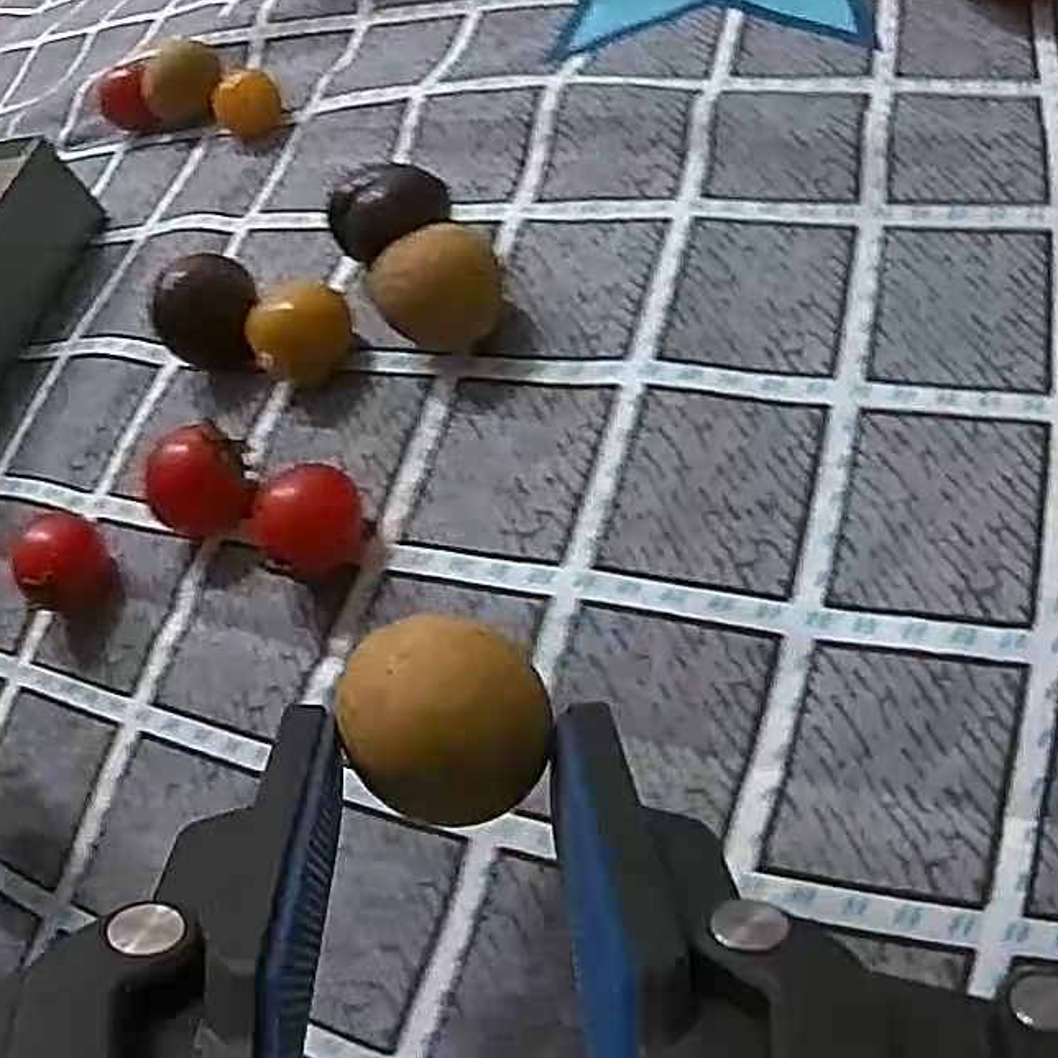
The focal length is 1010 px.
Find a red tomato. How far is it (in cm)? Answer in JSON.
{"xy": [196, 470], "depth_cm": 19.6}
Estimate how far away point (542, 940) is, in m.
0.140
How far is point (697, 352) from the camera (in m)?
0.181
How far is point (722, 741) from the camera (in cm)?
14.5
